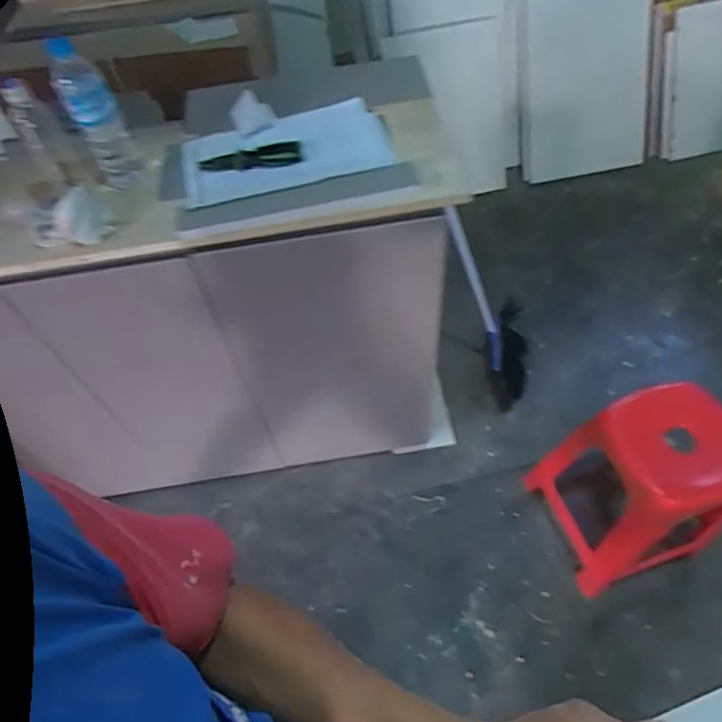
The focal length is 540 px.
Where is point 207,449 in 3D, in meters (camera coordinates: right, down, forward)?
(-0.355, 0.204, 1.259)

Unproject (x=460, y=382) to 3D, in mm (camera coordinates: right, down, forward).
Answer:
(296, 64, 1613)

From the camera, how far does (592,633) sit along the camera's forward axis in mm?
1268

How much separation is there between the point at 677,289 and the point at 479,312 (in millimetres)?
740

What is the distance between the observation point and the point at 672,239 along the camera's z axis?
6.183ft

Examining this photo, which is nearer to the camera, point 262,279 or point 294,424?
point 262,279

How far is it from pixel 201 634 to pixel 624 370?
160.8 centimetres

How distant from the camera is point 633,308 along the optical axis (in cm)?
178.0

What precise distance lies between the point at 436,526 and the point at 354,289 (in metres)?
0.785

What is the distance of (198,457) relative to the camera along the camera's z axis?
128.0 cm

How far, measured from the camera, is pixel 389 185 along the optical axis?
0.829 meters

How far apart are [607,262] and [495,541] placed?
1.068 metres

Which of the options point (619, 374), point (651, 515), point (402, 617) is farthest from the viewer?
point (619, 374)

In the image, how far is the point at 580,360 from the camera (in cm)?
171.4

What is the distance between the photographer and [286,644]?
16.37 inches

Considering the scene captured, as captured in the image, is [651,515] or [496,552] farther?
[496,552]

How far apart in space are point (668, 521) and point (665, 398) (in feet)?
0.791

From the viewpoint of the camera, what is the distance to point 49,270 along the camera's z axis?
82.8 cm

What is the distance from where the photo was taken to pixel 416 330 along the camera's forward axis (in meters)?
0.991

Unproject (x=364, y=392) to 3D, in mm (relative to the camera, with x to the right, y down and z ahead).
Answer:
(7, 67, 1138)

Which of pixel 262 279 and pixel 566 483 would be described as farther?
pixel 566 483

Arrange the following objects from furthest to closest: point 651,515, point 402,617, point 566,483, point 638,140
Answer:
1. point 638,140
2. point 566,483
3. point 402,617
4. point 651,515

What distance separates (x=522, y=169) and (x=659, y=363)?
2.807ft
